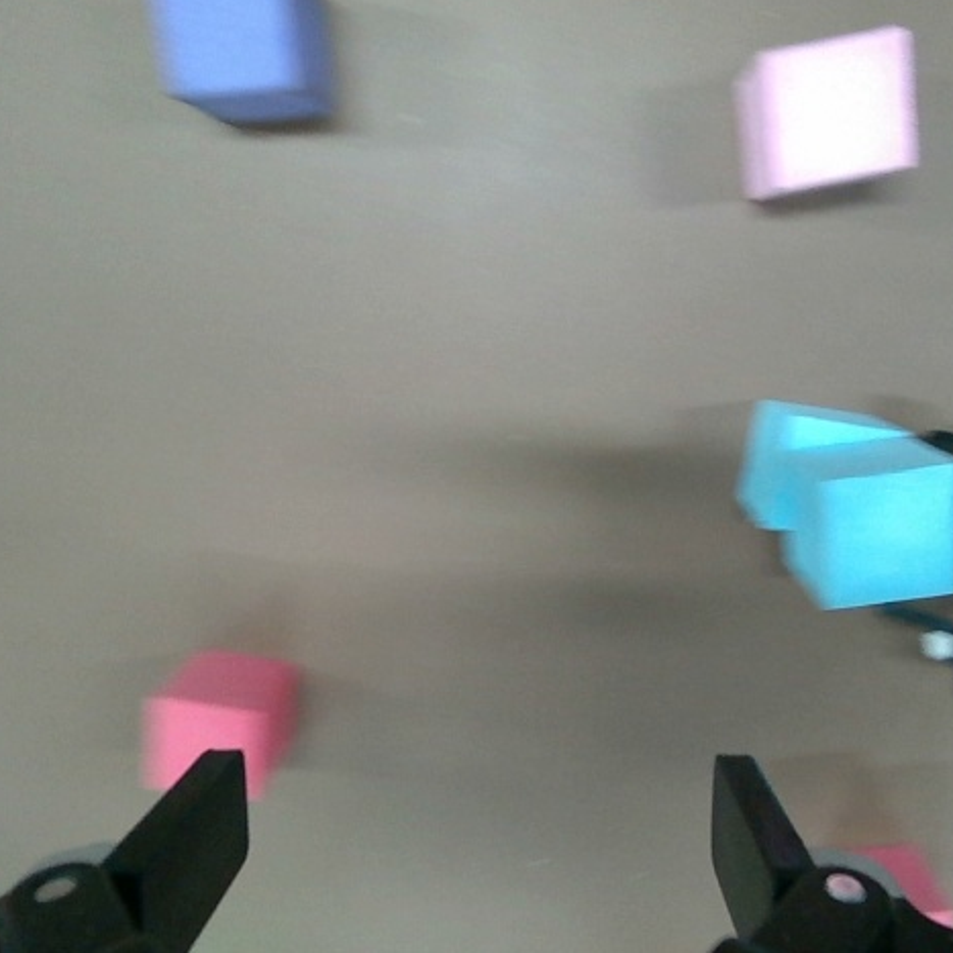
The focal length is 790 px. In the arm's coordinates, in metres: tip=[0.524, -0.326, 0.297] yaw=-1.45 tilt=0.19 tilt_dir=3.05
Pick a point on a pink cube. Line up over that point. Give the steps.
Pink cube: at (229, 698)
Spot straight below the gripper: (535, 438)
Error right in the picture ≈ -0.171 m
Error up in the picture ≈ -0.134 m
Picture right, in the arm's axes = (cos(yaw), sin(yaw)) = (cos(-1.45), sin(-1.45)) = (0.121, -0.993)
Picture up, in the arm's axes = (-sin(yaw), cos(yaw)) = (0.993, 0.121)
Move = error right * picture right + error up * picture up = -0.171 * (0.121, -0.993) + (-0.134) * (0.993, 0.121) = (-0.154, 0.154) m
New position = tip + move = (0.524, -0.326) + (-0.154, 0.154) = (0.370, -0.172) m
Distance to move = sqrt((-0.154)^2 + 0.154^2) = 0.218 m
Lined up to begin with (within 0.02 m)? 0.218 >= 0.02, so no
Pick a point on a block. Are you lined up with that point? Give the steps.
Block: at (823, 107)
Spot straight below the gripper: (535, 438)
Error right in the picture ≈ 0.135 m
Error up in the picture ≈ 0.165 m
Picture right, in the arm's axes = (cos(yaw), sin(yaw)) = (cos(-1.45), sin(-1.45)) = (0.121, -0.993)
Picture up, in the arm's axes = (-sin(yaw), cos(yaw)) = (0.993, 0.121)
Move = error right * picture right + error up * picture up = 0.135 * (0.121, -0.993) + 0.165 * (0.993, 0.121) = (0.180, -0.114) m
New position = tip + move = (0.524, -0.326) + (0.180, -0.114) = (0.704, -0.440) m
Distance to move = sqrt(0.180^2 + (-0.114)^2) = 0.213 m
Lined up (within 0.02 m)? 0.213 >= 0.02, so no
